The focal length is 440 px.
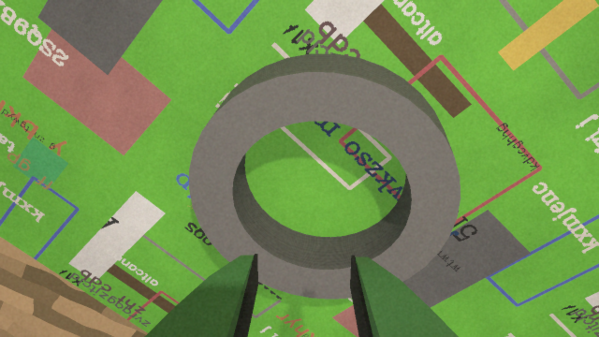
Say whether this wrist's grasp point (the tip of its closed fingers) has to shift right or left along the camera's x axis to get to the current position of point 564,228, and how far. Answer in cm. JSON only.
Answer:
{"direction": "right", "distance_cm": 12.4}

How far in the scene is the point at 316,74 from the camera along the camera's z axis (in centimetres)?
15.8

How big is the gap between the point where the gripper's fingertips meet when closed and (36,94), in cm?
15.5

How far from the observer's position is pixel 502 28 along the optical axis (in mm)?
166

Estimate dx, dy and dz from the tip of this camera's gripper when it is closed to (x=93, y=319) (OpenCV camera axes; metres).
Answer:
(-0.135, 0.066, 0.145)

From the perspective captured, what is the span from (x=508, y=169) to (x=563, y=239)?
0.162ft

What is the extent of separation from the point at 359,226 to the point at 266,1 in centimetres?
11.5

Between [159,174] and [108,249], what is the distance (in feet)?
0.215

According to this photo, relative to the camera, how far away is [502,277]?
0.741 ft

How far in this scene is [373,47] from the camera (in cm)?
17.5

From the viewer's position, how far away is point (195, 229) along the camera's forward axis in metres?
0.234

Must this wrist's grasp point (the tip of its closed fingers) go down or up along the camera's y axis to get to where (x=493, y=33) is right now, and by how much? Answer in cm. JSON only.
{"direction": "up", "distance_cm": 8.4}

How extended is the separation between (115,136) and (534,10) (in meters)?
0.186

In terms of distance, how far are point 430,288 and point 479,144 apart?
0.288ft

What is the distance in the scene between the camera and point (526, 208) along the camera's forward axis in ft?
0.668

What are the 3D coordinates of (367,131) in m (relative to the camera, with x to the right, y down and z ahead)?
(0.026, -0.014, 0.167)

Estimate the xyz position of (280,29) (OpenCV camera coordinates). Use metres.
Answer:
(-0.008, -0.056, 0.175)

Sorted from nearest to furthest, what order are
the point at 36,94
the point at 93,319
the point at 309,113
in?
the point at 309,113, the point at 36,94, the point at 93,319

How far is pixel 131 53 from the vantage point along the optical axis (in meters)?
0.188

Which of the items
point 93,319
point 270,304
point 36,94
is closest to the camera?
point 36,94

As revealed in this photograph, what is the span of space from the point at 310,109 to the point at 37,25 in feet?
0.405

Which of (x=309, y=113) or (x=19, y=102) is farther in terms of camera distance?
(x=19, y=102)

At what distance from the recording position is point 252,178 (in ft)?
0.699

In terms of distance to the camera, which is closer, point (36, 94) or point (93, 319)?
point (36, 94)

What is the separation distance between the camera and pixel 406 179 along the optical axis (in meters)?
0.199

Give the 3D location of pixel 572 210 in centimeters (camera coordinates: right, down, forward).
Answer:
(12.5, 1.9, 20.1)
